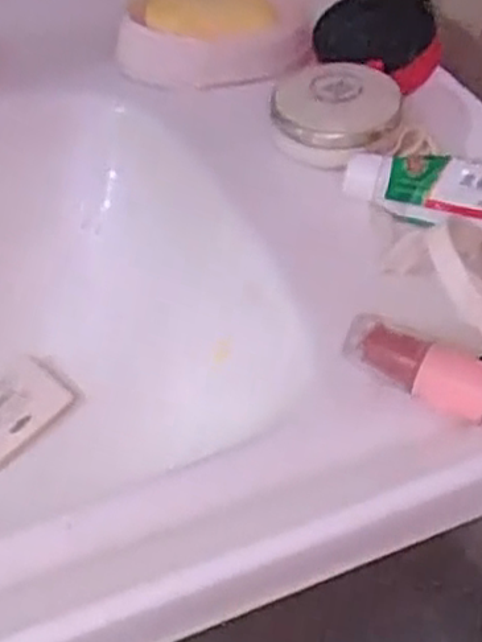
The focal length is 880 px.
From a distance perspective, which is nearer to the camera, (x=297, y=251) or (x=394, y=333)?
(x=394, y=333)

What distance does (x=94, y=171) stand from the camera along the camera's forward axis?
1.722 ft

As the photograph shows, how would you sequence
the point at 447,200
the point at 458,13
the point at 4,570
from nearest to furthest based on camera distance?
the point at 4,570 → the point at 447,200 → the point at 458,13

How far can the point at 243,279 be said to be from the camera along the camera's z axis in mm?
455

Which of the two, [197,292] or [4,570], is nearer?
[4,570]

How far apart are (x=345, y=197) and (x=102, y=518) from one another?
0.723 feet

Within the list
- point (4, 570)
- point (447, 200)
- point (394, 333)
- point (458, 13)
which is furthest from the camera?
point (458, 13)

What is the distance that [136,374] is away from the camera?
19.17 inches

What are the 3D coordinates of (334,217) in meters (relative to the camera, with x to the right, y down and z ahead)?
(0.049, -0.054, 0.457)

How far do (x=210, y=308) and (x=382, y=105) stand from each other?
143 mm

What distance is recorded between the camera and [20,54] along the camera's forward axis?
1.702 feet

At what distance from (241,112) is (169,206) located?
7.0 centimetres

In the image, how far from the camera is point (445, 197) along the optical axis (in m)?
0.44

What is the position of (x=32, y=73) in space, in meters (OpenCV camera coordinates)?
(-0.123, -0.146, 0.520)

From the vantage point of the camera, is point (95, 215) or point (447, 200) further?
point (95, 215)

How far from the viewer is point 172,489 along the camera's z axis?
0.33m

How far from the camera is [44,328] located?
1.726 ft

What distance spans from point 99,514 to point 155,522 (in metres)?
0.02

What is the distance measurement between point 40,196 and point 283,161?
151 mm

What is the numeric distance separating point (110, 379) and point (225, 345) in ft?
0.26

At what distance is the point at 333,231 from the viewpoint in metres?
0.45

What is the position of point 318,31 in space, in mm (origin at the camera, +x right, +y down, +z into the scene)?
(48, -179, 537)

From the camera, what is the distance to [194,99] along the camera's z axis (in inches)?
20.21
